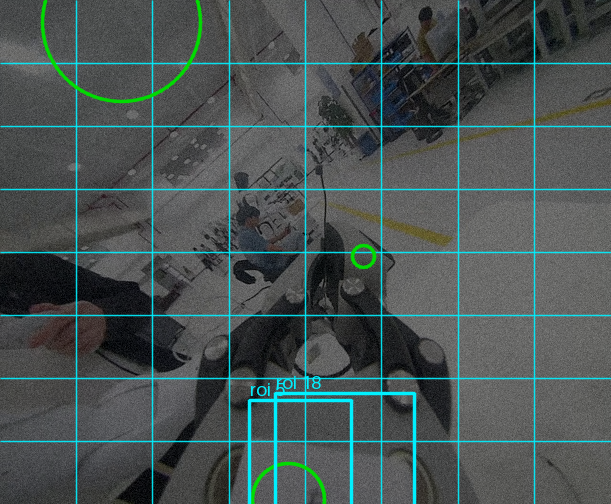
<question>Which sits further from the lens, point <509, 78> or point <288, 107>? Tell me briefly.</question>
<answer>Point <288, 107>, it's more distant.</answer>
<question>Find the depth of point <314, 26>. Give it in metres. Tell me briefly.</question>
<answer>4.45 metres, roughly.</answer>
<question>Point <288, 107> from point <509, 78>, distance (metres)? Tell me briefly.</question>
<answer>Around 5.50 metres.</answer>
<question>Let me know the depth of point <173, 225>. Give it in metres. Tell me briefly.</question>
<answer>Close to 6.08 metres.</answer>
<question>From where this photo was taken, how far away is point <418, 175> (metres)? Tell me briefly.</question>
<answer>Estimated at 2.85 metres.</answer>
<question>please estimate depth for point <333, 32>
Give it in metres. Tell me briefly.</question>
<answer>Around 4.53 metres.</answer>
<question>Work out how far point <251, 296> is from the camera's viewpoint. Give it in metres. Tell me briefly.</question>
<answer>Its depth is about 3.51 metres.</answer>
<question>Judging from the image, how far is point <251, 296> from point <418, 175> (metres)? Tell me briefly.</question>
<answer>Straight line: 3.14 metres.</answer>
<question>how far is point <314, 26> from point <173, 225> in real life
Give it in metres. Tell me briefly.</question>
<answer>Just about 6.01 metres.</answer>
